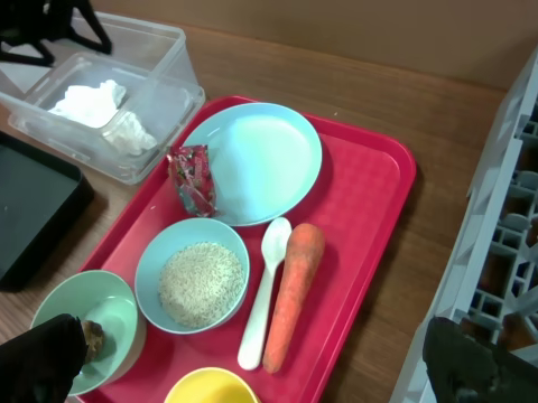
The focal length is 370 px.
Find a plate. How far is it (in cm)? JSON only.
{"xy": [261, 139], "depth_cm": 48.1}
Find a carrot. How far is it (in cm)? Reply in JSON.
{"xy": [306, 241], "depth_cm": 35.9}
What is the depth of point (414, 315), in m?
0.343
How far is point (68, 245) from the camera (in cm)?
46.8
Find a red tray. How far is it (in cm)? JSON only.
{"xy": [353, 202], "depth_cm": 41.1}
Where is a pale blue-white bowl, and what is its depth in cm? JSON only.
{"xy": [192, 231], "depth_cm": 39.9}
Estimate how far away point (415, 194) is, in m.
0.404
